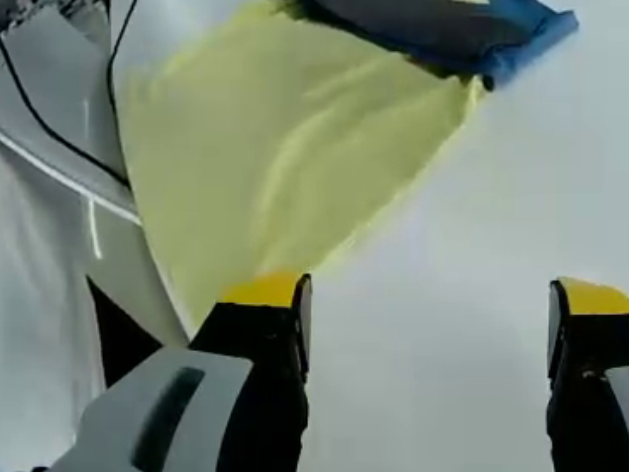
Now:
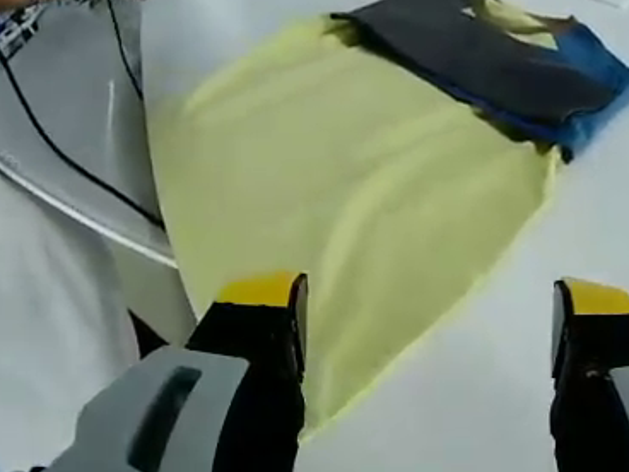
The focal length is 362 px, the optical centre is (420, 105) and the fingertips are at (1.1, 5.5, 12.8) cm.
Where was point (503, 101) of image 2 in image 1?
[431, 46]
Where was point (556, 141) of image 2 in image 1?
[477, 71]
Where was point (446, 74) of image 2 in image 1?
[382, 31]
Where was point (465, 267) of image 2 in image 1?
[388, 182]
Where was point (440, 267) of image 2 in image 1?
[366, 184]
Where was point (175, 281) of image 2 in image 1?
[141, 241]
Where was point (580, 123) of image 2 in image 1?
[501, 57]
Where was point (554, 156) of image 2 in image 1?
[475, 84]
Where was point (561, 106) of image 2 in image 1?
[484, 44]
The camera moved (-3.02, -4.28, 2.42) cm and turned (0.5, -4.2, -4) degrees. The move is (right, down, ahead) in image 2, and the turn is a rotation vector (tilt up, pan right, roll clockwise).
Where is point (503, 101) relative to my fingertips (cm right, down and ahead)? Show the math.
Same point in image 1: (431, 46)
Lens distortion: small
Without the rotation = (431, 46) rotated by (-0.5, 4.2, 4) degrees = (462, 51)
Disparity in y = 51 - 101 = -50 px
Pixels from centre = 51 - 105 = -54 px
Depth = (focal length * move down - pixels from centre * move ahead) / disparity = (362 * (-4.28) - (-54) * 2.42) / (-50) = (-1549.36 - (-130.68)) / (-50) = -1418.68 / (-50) = 28.4 cm
Right of the camera = (x - centre x) * depth / focal length = (503 - 420) * 28.4 / 362 = 6.5 cm
Down from the camera = (y - centre y) * depth / focal length = (101 - 105) * 28.4 / 362 = -0.3 cm
Offset = (right, down, depth) - fingertips = (6.5, -0.3, 28.4) - (1.1, 5.5, 12.8) = (5.4, -5.8, 15.6) cm
Would closing now pinch that exact spot? no
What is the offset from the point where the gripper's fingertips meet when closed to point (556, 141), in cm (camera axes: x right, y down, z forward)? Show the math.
Same point in image 1: (477, 71)
Lens distortion: small
Without the rotation = (477, 71) rotated by (-0.5, 4.2, 4) degrees = (507, 79)
Disparity in y = 79 - 141 = -62 px
Pixels from centre = 79 - 105 = -26 px
Depth = (focal length * move down - pixels from centre * move ahead) / disparity = (362 * (-4.28) - (-26) * 2.42) / (-62) = (-1549.36 - (-62.92)) / (-62) = -1486.44 / (-62) = 24.0 cm
Right of the camera ~ 9.5 cm
Down from the camera ~ 2.5 cm
Offset = (right, down, depth) - fingertips = (9.5, 2.5, 24.0) - (1.1, 5.5, 12.8) = (8.4, -3.0, 11.2) cm
Would closing now pinch that exact spot? no
